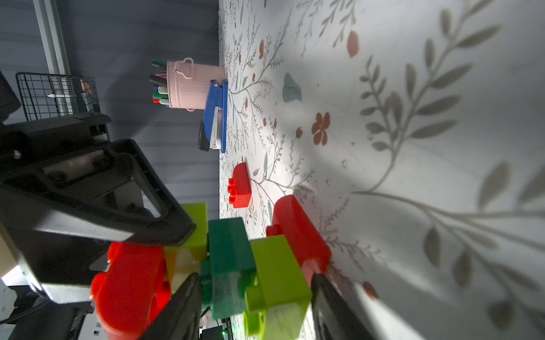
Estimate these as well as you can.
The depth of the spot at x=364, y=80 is 0.075m.
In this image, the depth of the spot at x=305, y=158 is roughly 0.117m.
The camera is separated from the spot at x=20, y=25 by 0.395m.
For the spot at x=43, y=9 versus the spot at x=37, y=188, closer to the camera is the spot at x=37, y=188.
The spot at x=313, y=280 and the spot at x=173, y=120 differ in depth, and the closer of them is the spot at x=313, y=280.
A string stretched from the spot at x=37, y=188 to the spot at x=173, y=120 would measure 0.513m.
